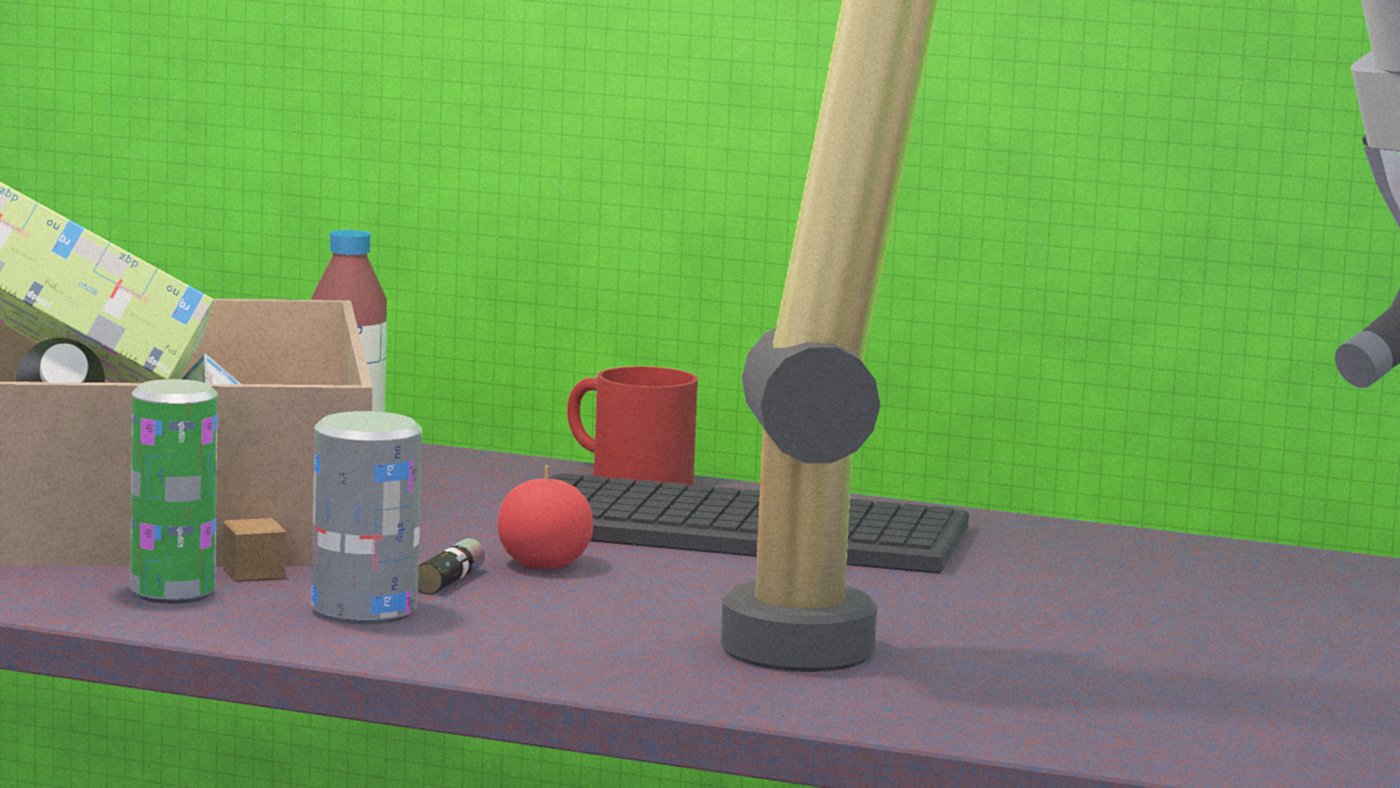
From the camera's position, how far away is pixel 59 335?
7.952ft

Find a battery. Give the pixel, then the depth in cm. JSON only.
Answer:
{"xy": [450, 566], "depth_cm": 231.2}

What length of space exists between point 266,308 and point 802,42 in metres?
0.476

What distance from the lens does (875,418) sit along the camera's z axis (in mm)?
2146

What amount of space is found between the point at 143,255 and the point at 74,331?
2.135 feet

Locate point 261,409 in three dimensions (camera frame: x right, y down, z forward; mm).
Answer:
(-283, 10, 2333)

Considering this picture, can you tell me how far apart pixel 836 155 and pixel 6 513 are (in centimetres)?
60.3

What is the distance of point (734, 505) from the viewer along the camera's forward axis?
2.499 m

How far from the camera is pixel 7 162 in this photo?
3.026m

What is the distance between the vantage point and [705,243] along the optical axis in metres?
2.840

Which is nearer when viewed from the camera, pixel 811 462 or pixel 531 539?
pixel 811 462

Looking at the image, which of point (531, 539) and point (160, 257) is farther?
point (160, 257)

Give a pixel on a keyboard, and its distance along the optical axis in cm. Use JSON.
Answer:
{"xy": [737, 522], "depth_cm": 245.2}

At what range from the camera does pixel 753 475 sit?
112.72 inches

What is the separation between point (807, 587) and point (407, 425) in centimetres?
26.9

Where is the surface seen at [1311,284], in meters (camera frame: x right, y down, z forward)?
(0.456, -0.082, 2.691)

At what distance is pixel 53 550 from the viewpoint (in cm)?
233.4

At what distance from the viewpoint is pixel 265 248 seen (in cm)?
296.4

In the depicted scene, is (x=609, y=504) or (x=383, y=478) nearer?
(x=383, y=478)
